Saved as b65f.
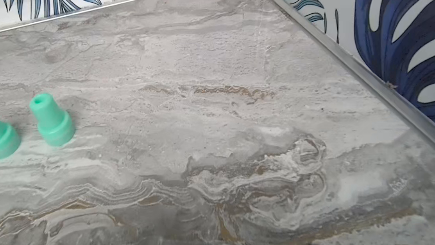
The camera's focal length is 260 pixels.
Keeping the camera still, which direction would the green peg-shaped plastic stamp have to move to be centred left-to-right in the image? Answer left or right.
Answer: Right.
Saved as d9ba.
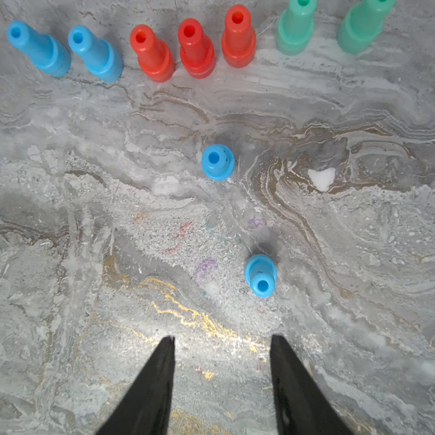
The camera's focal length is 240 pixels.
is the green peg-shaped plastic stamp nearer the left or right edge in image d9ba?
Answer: Right.
